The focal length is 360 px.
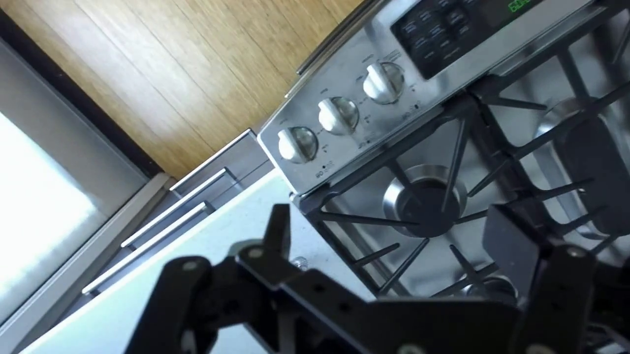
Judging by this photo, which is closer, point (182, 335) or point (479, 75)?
point (182, 335)

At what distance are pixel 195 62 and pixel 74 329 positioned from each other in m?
1.02

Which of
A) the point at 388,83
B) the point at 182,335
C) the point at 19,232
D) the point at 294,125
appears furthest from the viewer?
the point at 19,232

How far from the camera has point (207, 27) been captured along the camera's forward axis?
4.344 ft

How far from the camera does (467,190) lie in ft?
1.79

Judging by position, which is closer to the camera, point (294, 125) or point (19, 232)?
point (294, 125)

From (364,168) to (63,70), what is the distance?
1430 millimetres

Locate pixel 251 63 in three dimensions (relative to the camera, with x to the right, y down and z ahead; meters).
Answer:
(-0.250, -0.437, 1.374)

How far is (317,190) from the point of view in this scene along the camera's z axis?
0.52 meters

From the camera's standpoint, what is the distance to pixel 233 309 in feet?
0.38

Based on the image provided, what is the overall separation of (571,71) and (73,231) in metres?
1.27

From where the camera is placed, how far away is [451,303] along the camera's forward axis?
0.10 m

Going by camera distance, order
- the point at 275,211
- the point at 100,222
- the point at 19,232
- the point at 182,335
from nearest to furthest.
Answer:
1. the point at 182,335
2. the point at 275,211
3. the point at 19,232
4. the point at 100,222

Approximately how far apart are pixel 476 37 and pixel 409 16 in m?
0.09

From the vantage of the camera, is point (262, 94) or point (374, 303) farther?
point (262, 94)

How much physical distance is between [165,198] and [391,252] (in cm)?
99.4

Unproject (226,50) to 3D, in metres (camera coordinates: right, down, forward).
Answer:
(-0.341, -0.479, 1.356)

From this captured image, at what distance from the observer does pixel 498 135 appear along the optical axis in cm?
49.6

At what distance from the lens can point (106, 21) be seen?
51.98 inches

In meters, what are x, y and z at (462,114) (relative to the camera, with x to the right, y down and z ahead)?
(0.184, -0.080, 0.457)

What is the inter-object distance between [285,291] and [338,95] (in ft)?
1.35

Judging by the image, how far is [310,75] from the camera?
47.9 cm

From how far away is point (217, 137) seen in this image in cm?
149.2
